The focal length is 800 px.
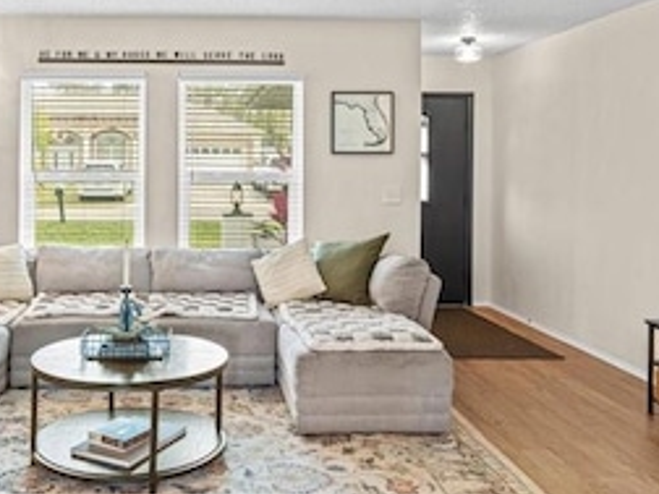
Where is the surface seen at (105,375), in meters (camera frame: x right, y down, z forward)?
(-0.99, 0.56, 3.46)

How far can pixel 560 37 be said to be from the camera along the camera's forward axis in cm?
667

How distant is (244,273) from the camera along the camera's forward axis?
18.5 ft

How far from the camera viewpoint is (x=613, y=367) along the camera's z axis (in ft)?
19.5

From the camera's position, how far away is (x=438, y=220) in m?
8.19

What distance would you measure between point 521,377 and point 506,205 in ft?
8.63

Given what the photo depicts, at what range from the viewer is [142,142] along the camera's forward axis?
19.1 feet

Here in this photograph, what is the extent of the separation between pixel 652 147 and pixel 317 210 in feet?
7.47

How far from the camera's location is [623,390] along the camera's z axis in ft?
17.6

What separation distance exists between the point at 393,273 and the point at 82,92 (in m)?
2.65

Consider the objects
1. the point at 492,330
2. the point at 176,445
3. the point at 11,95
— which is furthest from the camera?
the point at 492,330

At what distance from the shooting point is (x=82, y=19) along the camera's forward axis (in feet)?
18.5

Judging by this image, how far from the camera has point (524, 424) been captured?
4.61 metres

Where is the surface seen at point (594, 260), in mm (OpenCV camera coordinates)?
(1906, 70, 6289)

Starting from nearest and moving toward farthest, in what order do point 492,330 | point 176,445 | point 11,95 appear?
1. point 176,445
2. point 11,95
3. point 492,330

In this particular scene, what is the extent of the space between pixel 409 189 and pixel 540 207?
156 cm

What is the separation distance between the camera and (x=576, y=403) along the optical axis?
5043mm

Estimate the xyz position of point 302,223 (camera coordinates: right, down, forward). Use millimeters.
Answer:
(-235, -189, 6101)

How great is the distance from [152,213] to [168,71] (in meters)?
1.07

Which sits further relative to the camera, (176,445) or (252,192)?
(252,192)

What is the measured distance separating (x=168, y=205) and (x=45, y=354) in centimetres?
239

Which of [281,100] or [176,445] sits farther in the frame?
[281,100]

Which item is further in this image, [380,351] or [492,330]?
[492,330]
